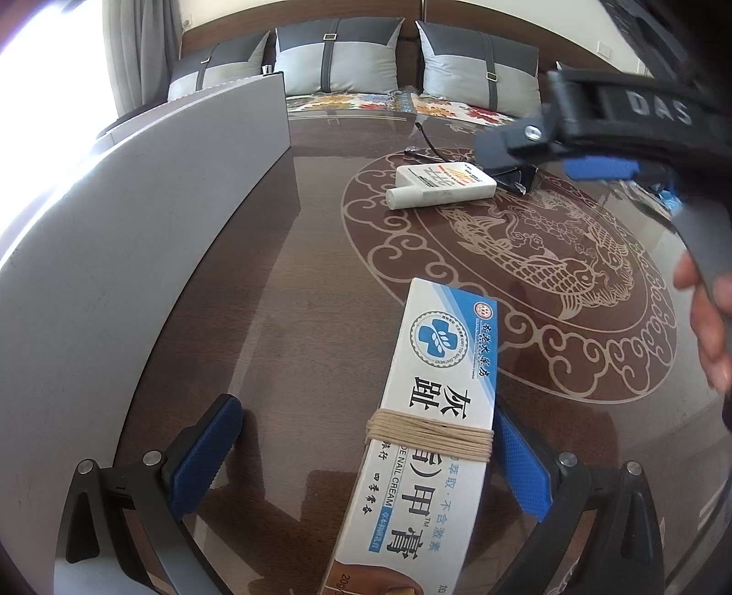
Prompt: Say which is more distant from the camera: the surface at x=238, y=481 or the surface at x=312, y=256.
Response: surface at x=312, y=256

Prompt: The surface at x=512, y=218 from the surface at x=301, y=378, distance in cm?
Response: 20.8

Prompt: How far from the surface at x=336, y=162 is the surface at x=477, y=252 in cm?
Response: 17.5

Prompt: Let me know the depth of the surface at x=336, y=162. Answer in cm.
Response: 25.8

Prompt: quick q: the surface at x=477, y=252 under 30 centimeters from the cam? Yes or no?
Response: Yes

